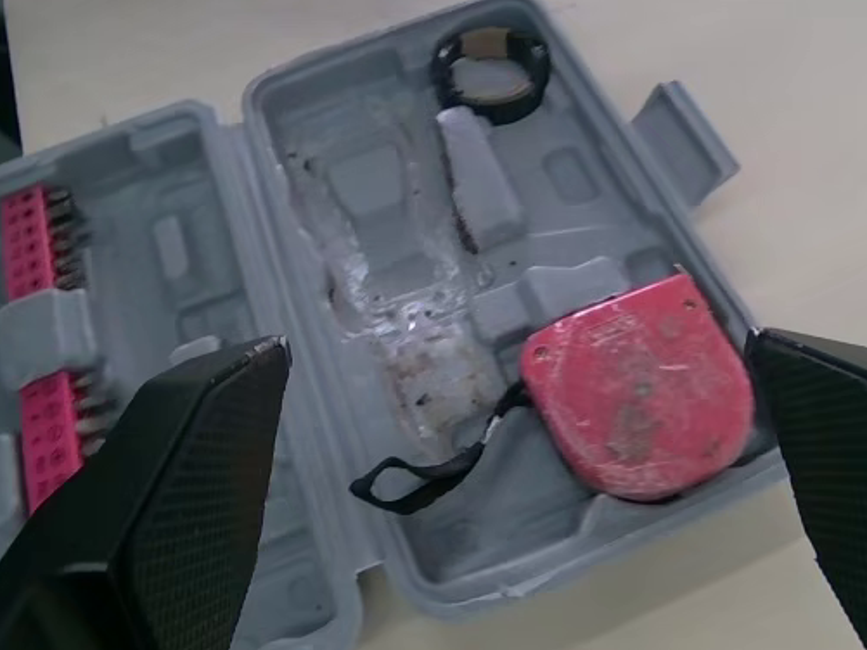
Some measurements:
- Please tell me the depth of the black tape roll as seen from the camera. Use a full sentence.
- The scene depth at the black tape roll is 0.269 m.
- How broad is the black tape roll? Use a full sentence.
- From the image, the width of the black tape roll is estimated at 0.044 m.
